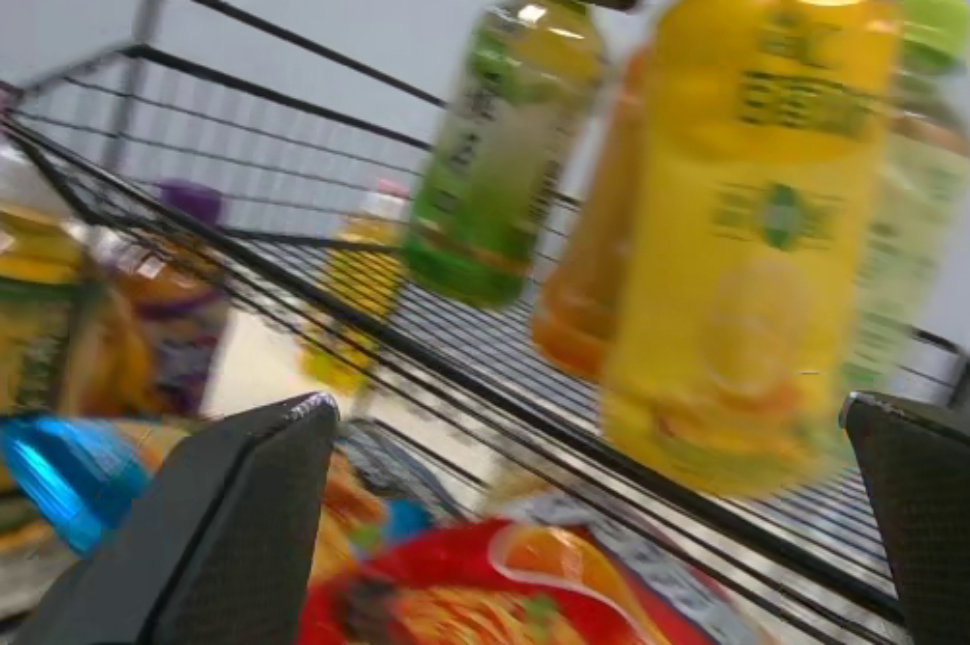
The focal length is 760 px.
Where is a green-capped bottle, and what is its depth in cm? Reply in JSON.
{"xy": [536, 64], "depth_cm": 28.8}
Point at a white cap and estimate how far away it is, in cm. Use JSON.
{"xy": [12, 178], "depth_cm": 27.5}
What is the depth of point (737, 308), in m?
0.171
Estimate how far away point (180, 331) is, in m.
0.345
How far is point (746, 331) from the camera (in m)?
0.171
